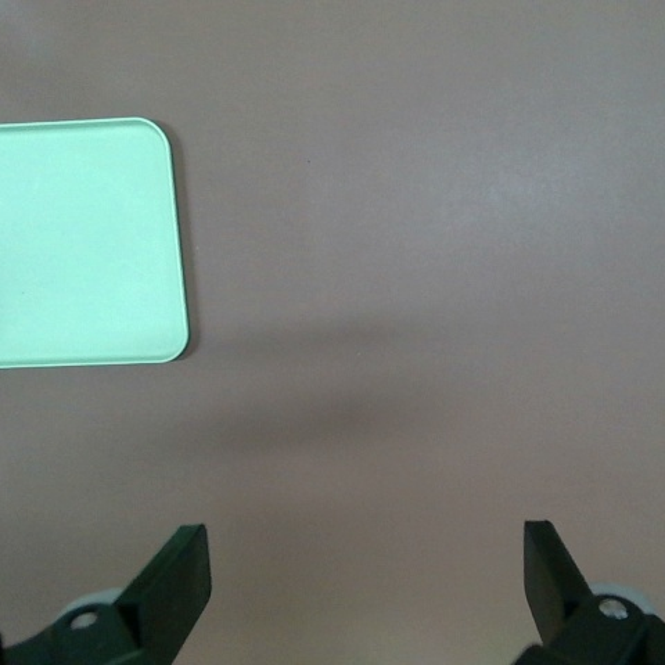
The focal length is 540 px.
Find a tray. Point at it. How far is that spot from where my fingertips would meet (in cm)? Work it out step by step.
Where the fingertips would meet: pixel (367, 529), depth ≈ 16.4 cm
Tray: pixel (71, 276), depth ≈ 59.8 cm
Forward = object depth − fingertip depth = 59.8 − 16.4 = 43.4 cm
Right of the fingertips ≈ -36.2 cm
Down from the fingertips ≈ -12.5 cm
Straight-line distance = √(forward² + right² + down²) = √(43.4² + (-36.2)² + (-12.5)²) = 57.9 cm
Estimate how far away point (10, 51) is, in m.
0.57
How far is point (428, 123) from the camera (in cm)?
56.2
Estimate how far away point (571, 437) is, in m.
0.61
